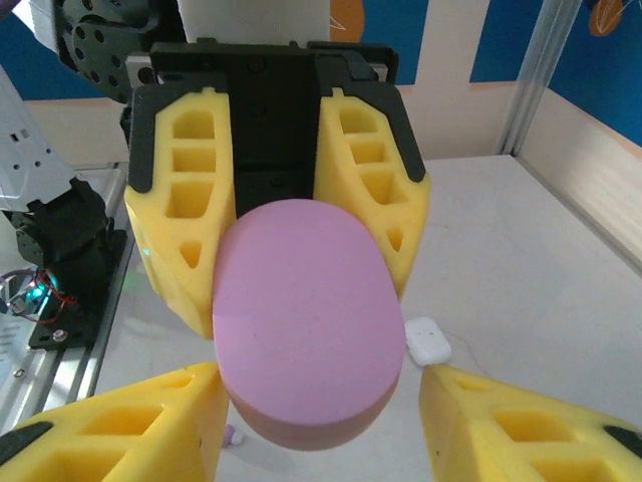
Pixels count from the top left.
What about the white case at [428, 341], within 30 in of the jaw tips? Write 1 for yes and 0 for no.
1
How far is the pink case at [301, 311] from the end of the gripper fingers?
0.022 m.
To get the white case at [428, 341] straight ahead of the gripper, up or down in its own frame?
Down.
